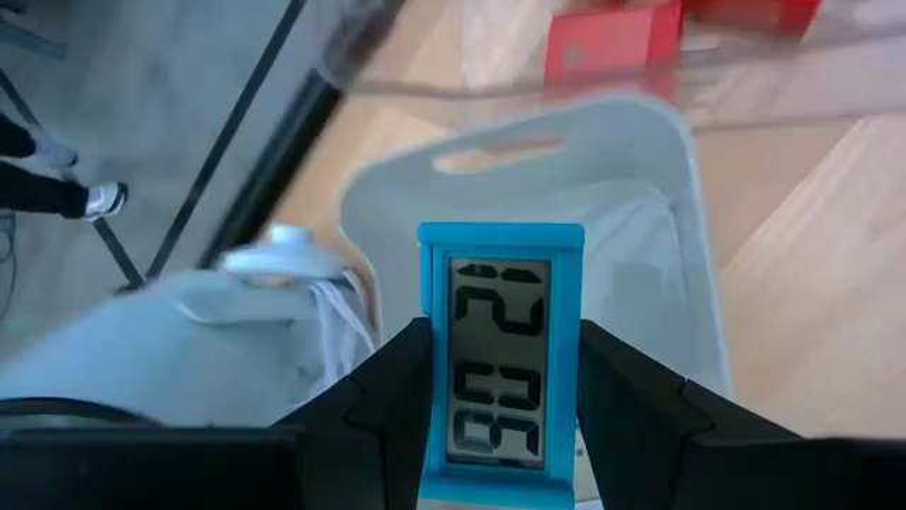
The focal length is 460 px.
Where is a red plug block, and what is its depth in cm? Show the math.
Position in the image: (609, 40)
Edges: (549, 40), (678, 50)
Apparent size = √((678 - 549)² + (50 - 40)²) = 129 px
True size ≈ 5.5 cm
Distance = focal length · true size / apparent size = 460 · 5.5 / 129 = 19.6 cm
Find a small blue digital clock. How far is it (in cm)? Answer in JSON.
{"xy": [501, 268], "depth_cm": 9.5}
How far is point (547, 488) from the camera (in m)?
0.094
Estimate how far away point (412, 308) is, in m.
0.233
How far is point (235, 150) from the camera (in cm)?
155.6
